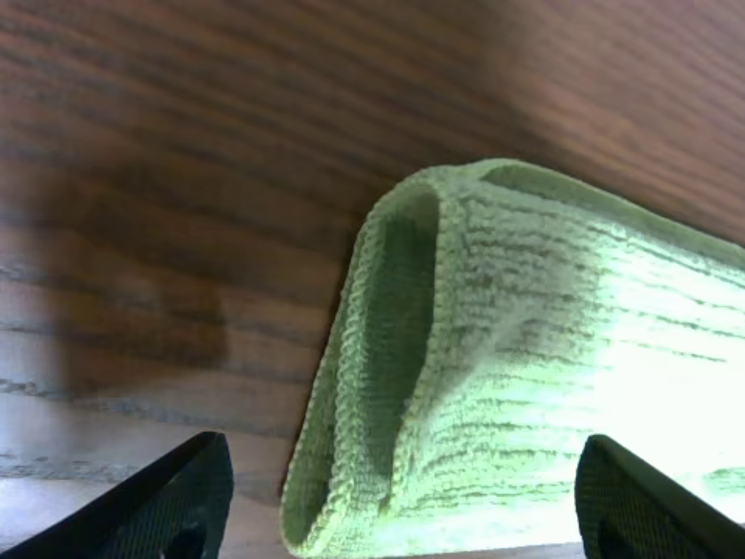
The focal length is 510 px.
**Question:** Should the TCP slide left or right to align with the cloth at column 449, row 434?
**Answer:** Right, as far as I can tell.

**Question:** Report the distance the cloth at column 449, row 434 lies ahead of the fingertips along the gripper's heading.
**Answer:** 15 mm from the fingertips.

